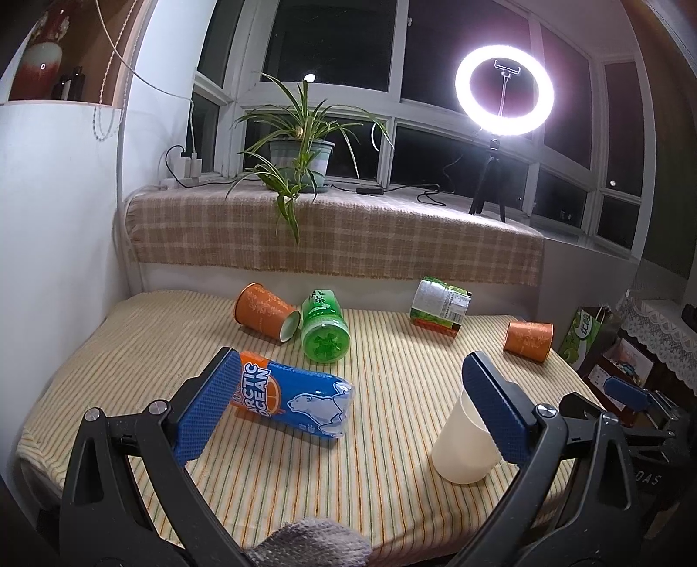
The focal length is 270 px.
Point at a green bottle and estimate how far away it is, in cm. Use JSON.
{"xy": [325, 331], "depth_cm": 33.4}
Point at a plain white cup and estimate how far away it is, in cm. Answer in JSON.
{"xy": [465, 453], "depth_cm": 17.3}
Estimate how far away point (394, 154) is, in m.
1.134
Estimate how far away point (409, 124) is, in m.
1.067
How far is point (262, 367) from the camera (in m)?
0.246
